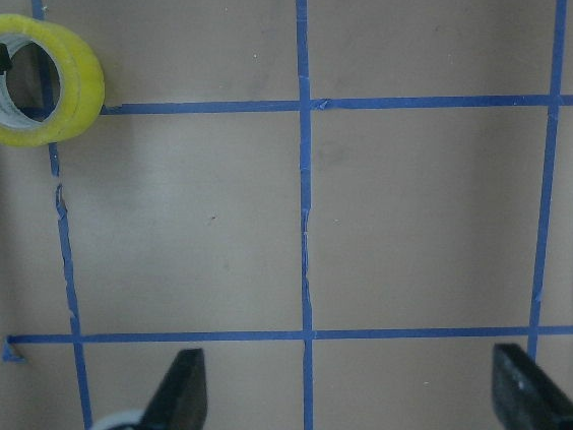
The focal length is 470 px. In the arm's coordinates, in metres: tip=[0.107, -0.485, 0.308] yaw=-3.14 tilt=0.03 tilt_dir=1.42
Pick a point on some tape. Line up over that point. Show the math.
Tape: at (7, 125)
Where the gripper would land: (325, 199)
Offset right in the picture ≈ -0.280 m
Offset up in the picture ≈ 0.080 m
Picture right, in the arm's axes = (cos(yaw), sin(yaw)) = (cos(-3.14), sin(-3.14)) = (-1.000, -0.002)
Picture up, in the arm's axes = (-sin(yaw), cos(yaw)) = (0.002, -1.000)
Move = offset right × picture right + offset up × picture up = -0.280 × (-1.000, -0.002) + 0.080 × (0.002, -1.000) = (0.280, -0.079) m
Target = tip + move = (0.107, -0.485) + (0.280, -0.079) = (0.387, -0.564) m
Length of the move = √(0.280² + (-0.079)²) = 0.291 m
Lined up already (within 0.02 m)? 0.291 ≥ 0.02, so no
